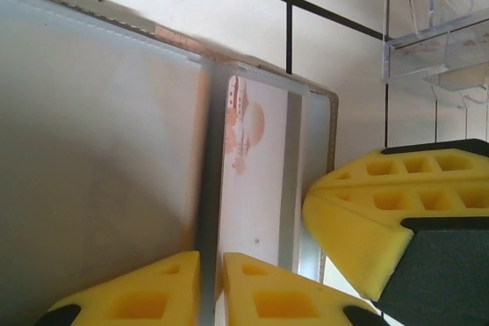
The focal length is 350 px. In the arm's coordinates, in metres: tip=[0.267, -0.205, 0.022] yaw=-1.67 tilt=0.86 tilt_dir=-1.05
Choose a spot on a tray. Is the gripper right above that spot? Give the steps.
Tray: pixel (441, 25)
Where the gripper would land: (211, 268)
Error right in the image: about 0.148 m
Error up in the image: about 0.094 m
Image right, in the arm's axes = (cos(yaw), sin(yaw)) = (cos(-1.67), sin(-1.67)) = (-0.099, -0.995)
Image up, in the arm's axes = (-sin(yaw), cos(yaw)) = (0.995, -0.099)
Move = error right * image right + error up * image up = 0.148 * (-0.099, -0.995) + 0.094 * (0.995, -0.099) = (0.079, -0.157) m
Goal = tip + move = (0.267, -0.205) + (0.079, -0.157) = (0.346, -0.362) m
Length of the move = sqrt(0.079^2 + (-0.157)^2) = 0.176 m
Lined up (within 0.02 m)? 0.176 >= 0.02, so no
